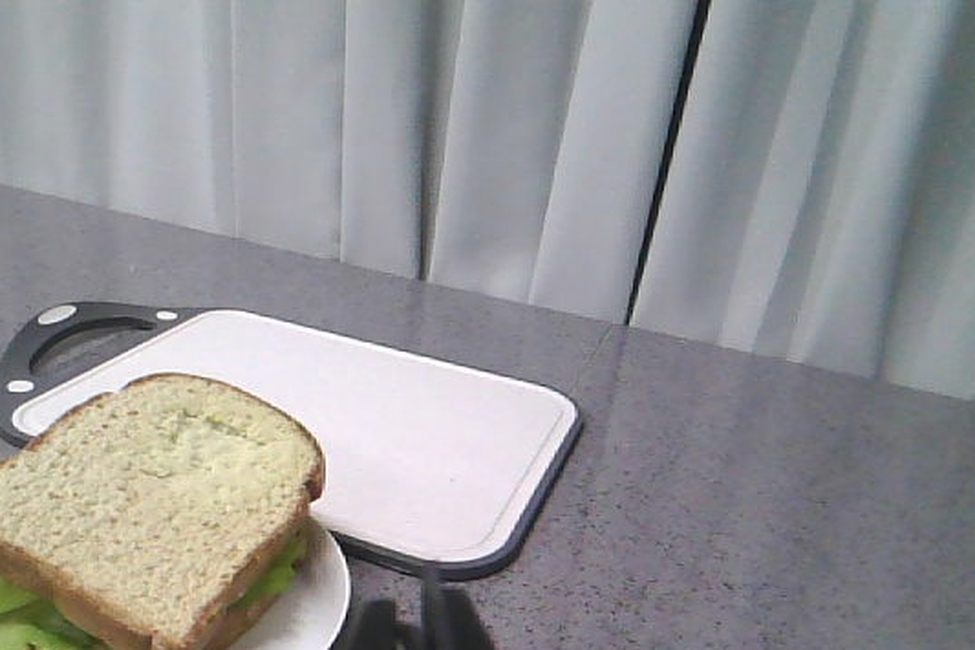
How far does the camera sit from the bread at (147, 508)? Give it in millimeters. 364 mm
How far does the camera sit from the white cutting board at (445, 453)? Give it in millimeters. 544 mm
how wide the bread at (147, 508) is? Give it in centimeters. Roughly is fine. 11 cm
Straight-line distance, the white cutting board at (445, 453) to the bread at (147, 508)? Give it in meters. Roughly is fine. 0.22 m
